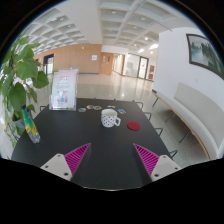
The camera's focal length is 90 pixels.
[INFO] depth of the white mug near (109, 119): 49.0 centimeters.
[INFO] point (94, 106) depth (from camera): 74.4 centimeters.
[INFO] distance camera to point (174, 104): 121.8 centimeters.
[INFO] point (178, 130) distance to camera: 117.8 centimeters.
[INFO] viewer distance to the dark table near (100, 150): 36.5 centimeters.
